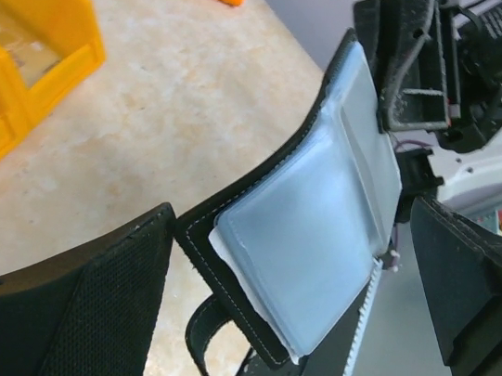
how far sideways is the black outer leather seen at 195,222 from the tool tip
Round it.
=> Left 3 cm
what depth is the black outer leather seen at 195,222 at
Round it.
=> About 14 cm
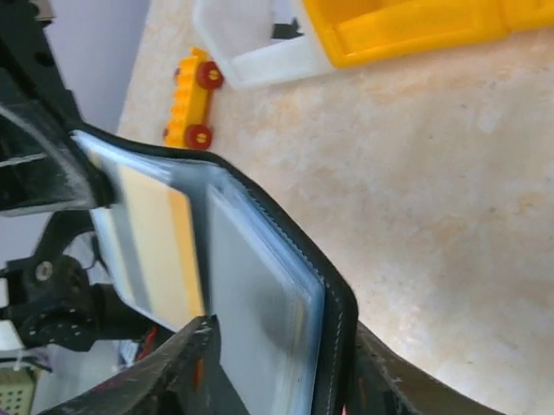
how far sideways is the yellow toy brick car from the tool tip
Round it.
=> Left 9 cm
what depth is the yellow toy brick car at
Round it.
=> About 47 cm
